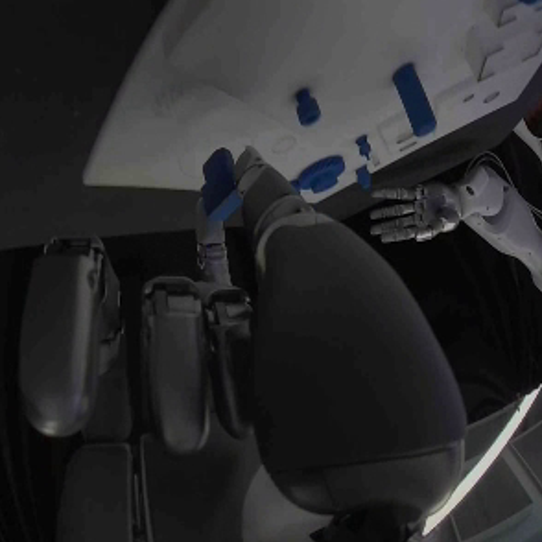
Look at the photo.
Taking the point at (220, 70) as the reference, how far behind it is the point at (465, 107) in depth, in centimetres? Number only.
12.4
Tell me how far into the scene the point at (198, 150) sits, measured from the camera. In centimetres, please. Number only.
17.0
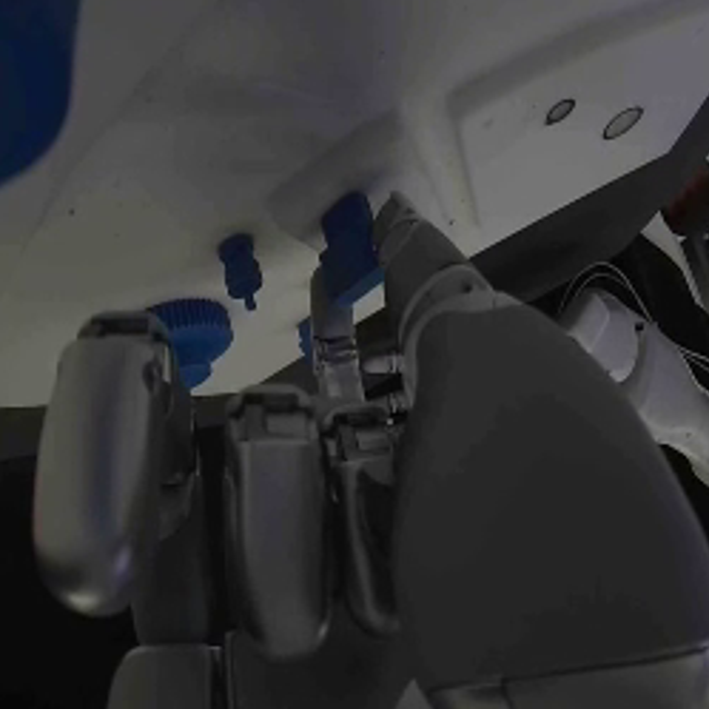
Taking the point at (380, 86) as the reference, how far behind it is the point at (607, 223) in depth, in centimetres? Number only.
24.1
Tell me how far into the scene the point at (223, 44) sits, measured from the camera. In centimetres, please. Number only.
7.0
